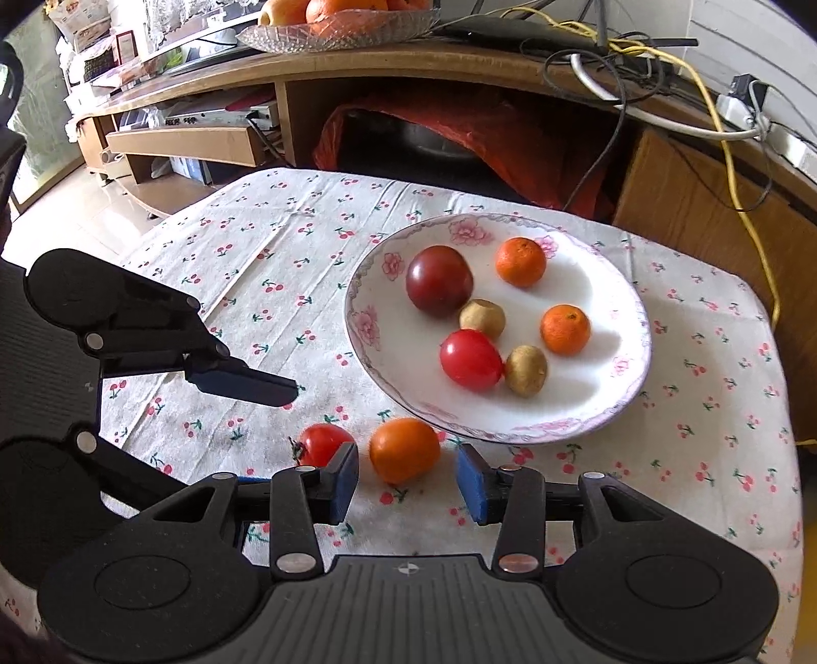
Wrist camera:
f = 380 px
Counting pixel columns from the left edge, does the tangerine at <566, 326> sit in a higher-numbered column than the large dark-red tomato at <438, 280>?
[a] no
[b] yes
b
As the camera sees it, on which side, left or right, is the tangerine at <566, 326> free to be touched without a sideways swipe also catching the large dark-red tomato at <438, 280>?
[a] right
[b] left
a
